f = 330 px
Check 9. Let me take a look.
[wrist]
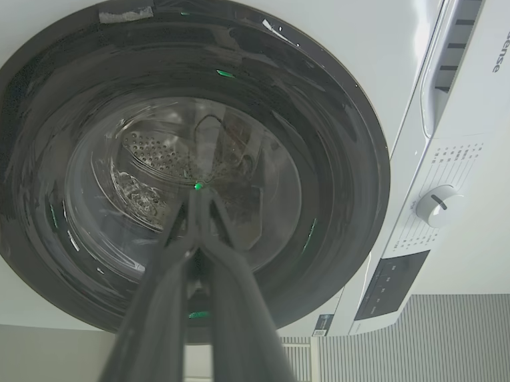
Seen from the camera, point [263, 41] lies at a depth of 29.4 cm.
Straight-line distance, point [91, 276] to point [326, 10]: 43.9 cm.
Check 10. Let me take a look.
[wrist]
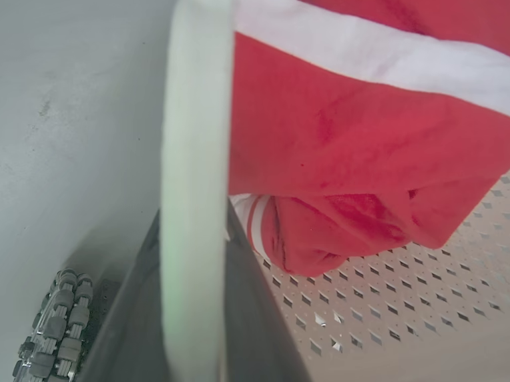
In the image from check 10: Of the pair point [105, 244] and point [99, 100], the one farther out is point [105, 244].
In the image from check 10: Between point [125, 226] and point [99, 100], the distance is 17.7 cm.
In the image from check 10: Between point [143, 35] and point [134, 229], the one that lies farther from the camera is point [134, 229].
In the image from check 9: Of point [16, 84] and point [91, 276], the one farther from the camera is point [91, 276].
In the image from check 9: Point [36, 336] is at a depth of 81.1 cm.
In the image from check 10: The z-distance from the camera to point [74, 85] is 36.6 cm.
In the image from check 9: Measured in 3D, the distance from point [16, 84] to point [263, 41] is 24.5 cm.
